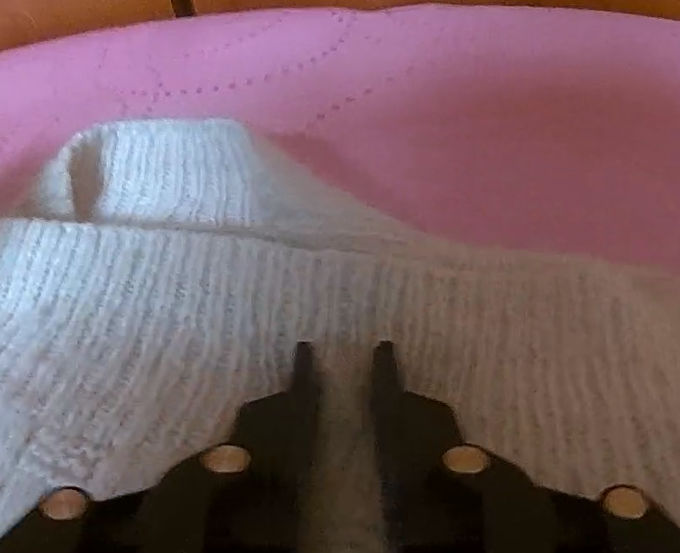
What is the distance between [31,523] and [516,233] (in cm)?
17.6

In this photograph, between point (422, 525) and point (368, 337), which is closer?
point (422, 525)

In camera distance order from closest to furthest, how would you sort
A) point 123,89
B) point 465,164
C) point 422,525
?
point 422,525, point 465,164, point 123,89

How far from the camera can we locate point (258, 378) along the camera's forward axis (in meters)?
0.131

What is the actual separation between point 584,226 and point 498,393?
0.095 m

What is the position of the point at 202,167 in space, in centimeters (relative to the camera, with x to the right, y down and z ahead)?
(-5.0, -3.9, 18.4)

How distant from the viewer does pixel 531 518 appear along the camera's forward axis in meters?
0.067

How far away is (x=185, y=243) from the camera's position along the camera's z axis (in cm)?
16.0

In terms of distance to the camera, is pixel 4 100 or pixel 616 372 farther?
pixel 4 100

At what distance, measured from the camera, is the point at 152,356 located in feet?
0.453

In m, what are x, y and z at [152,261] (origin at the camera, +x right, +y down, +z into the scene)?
(-0.058, -0.004, 0.157)

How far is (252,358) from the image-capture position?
0.443 ft

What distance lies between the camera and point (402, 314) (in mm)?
140

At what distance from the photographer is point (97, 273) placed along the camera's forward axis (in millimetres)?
156

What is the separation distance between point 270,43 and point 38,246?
0.600 ft

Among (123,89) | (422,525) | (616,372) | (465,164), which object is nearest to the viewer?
(422,525)

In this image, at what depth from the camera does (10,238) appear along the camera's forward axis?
17.0 cm

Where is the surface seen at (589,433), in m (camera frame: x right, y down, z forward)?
(0.060, 0.039, 0.113)

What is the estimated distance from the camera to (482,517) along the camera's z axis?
2.77 inches

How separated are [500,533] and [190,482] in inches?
1.83

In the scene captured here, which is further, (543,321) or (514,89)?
(514,89)

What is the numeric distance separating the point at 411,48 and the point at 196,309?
0.196 meters

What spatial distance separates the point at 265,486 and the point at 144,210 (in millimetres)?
128
